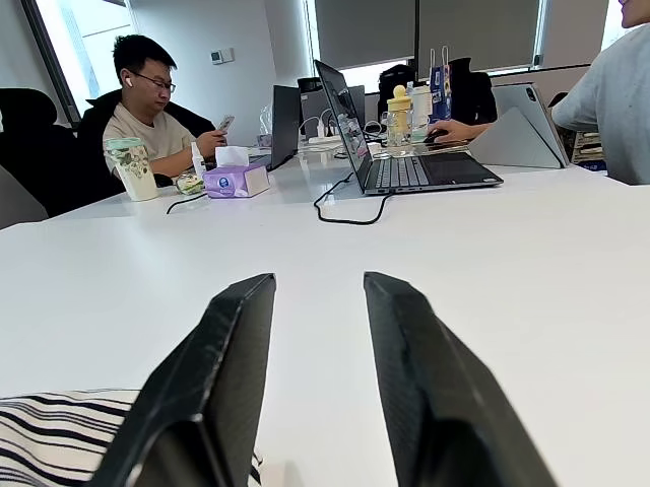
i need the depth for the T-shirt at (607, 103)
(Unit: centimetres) 69.0 centimetres from the camera.
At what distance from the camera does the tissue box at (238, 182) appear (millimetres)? Roughly 715 millimetres from the viewpoint.
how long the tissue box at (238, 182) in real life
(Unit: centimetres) It comes to about 15.0 centimetres.
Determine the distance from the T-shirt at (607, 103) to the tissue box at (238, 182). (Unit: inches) I get 34.0 inches.
